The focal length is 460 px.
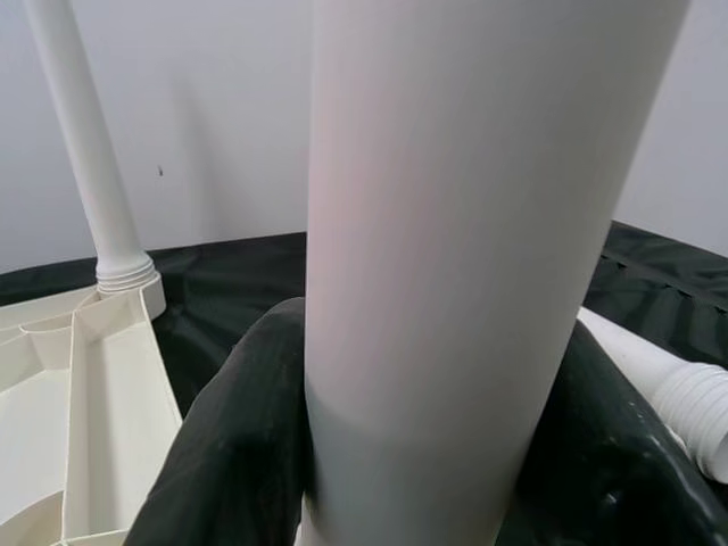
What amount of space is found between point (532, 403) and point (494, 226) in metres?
0.024

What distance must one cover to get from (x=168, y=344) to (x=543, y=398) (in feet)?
1.280

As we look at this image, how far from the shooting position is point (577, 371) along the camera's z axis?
62 mm

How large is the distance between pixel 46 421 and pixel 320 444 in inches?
13.65

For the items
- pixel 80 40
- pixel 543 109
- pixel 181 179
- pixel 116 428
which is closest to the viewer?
pixel 543 109

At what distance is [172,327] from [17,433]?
14.4 centimetres

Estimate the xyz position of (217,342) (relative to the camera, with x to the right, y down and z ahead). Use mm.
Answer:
(-126, 67, 402)

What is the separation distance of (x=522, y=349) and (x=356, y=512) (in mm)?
33

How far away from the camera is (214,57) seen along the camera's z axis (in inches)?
22.01

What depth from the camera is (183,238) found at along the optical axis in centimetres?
61.9

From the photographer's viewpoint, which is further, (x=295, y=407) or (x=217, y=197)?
(x=217, y=197)

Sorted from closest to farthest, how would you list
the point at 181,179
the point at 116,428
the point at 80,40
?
the point at 116,428 < the point at 80,40 < the point at 181,179

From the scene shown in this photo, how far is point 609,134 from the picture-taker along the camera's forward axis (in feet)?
0.174

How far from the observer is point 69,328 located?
1.303 ft

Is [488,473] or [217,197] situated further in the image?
[217,197]

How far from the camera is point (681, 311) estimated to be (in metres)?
0.494

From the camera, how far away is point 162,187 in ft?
1.945

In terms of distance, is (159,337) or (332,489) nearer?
(332,489)

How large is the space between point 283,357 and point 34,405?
37.0cm

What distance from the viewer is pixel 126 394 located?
0.333 meters

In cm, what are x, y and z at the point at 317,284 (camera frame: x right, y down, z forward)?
(-0.6, 0.2, 5.9)

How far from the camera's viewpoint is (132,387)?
1.116ft

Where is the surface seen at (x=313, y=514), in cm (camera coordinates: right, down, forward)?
(-0.7, 3.7, 6.9)
